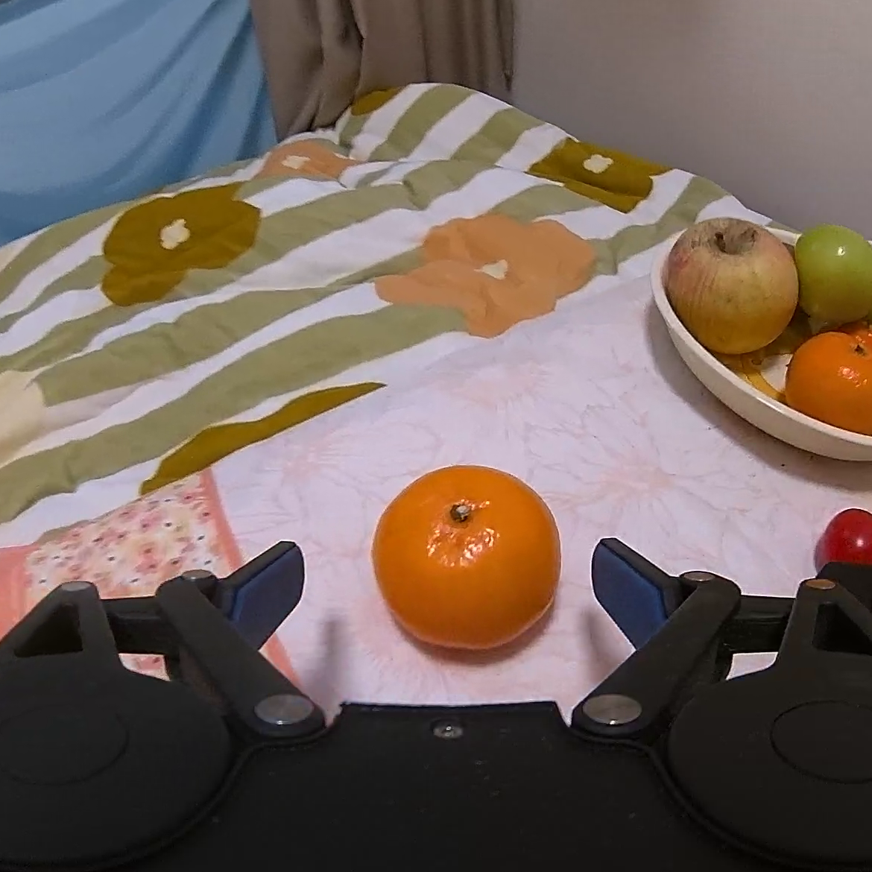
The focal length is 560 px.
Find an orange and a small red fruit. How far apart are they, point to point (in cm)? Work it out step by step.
Orange: at (464, 550), depth ≈ 15.6 cm
Small red fruit: at (853, 536), depth ≈ 16.8 cm
Gap in the image plane ≈ 15.1 cm
Depth gap = 16.8 - 15.6 = 1.2 cm
Total distance = √(gap in the image plane² + depth gap²) = √(15.1² + 1.2²) = 15.1 cm
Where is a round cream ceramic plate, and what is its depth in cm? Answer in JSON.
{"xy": [746, 385], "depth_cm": 21.1}
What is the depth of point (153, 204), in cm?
74.7
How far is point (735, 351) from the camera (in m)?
0.25
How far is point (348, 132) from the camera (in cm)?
103.6
